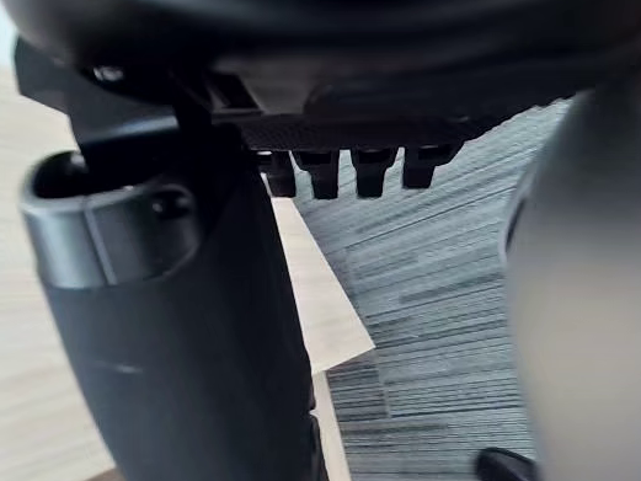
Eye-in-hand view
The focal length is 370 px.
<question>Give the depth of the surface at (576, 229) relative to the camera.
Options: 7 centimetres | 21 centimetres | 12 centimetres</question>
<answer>7 centimetres</answer>
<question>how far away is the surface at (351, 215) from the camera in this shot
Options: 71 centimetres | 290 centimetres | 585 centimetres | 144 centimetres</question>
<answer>71 centimetres</answer>
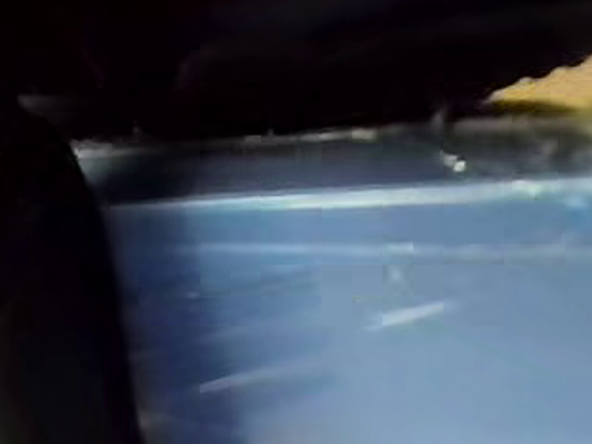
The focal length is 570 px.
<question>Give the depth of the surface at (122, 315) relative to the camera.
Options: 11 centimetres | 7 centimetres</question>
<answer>7 centimetres</answer>
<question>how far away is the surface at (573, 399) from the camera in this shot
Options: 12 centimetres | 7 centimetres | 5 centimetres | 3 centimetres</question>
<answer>7 centimetres</answer>
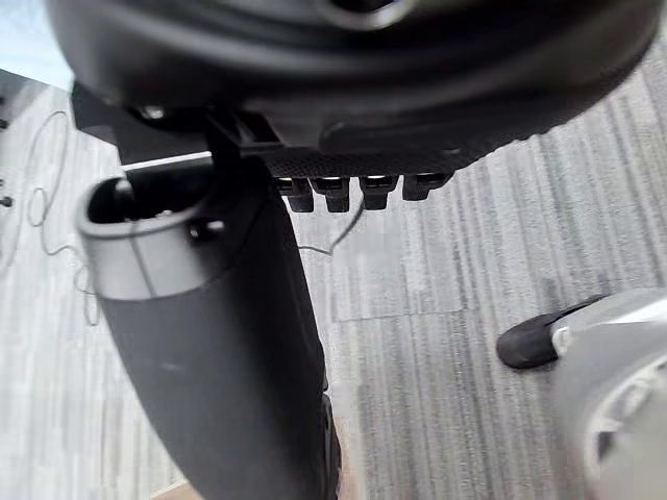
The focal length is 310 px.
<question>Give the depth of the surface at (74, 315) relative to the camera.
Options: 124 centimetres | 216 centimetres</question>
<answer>124 centimetres</answer>
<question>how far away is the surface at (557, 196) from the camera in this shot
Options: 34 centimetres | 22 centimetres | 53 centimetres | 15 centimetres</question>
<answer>53 centimetres</answer>
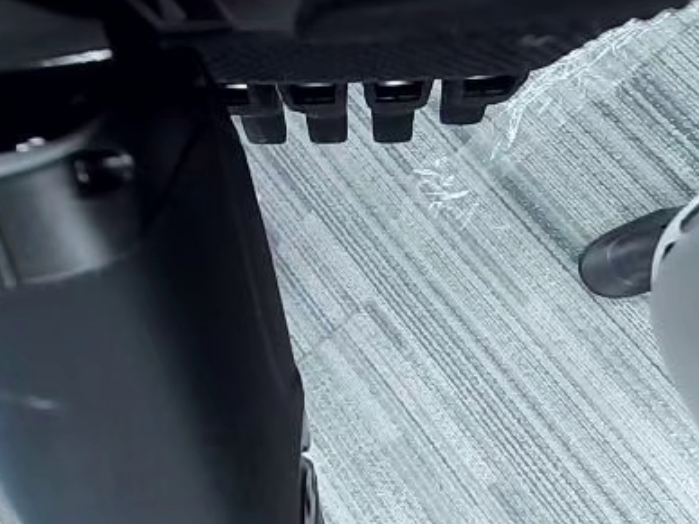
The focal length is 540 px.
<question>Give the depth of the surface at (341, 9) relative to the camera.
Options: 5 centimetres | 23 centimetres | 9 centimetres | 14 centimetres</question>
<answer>5 centimetres</answer>
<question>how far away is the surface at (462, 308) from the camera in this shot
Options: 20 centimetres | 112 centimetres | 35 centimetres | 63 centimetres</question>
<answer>63 centimetres</answer>
